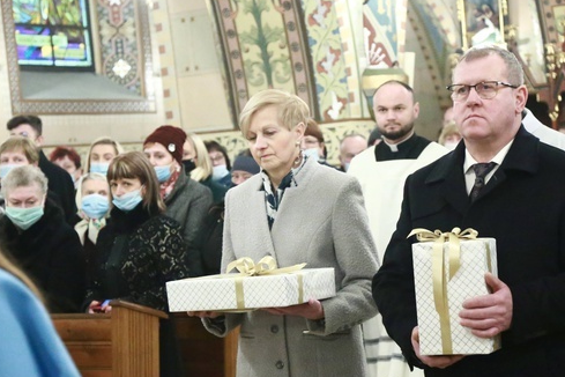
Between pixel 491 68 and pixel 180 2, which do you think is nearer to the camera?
pixel 491 68

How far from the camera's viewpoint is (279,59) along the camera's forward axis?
12049 millimetres

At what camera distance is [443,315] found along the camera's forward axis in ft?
10.3

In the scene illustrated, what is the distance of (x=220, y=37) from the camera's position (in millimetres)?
12248

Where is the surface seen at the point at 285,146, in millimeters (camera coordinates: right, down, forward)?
(12, -142, 3930)

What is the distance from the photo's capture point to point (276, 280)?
3.62 meters

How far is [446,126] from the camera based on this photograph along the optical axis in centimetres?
784

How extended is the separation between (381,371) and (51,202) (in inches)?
73.8

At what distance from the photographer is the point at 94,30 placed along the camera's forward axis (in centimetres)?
1770

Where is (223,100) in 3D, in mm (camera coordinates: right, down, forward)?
(-663, -994, 13200)

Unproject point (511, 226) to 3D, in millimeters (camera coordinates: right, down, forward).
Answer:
(633, 104, 3219)

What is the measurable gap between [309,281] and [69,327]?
169 centimetres

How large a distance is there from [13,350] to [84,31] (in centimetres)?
1640

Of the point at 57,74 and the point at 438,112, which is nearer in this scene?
the point at 57,74

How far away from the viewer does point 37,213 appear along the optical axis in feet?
18.6

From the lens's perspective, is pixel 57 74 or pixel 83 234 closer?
pixel 83 234

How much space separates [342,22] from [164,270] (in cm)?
653

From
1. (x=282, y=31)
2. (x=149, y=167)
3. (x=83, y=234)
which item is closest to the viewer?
(x=149, y=167)

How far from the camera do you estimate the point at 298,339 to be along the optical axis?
3.89 m

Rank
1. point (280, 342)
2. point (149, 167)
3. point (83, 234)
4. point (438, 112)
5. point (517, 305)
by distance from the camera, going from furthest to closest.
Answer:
point (438, 112)
point (83, 234)
point (149, 167)
point (280, 342)
point (517, 305)

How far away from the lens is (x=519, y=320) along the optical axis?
3071mm

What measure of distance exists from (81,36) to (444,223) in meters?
14.9

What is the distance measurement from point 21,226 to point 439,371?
2.98m
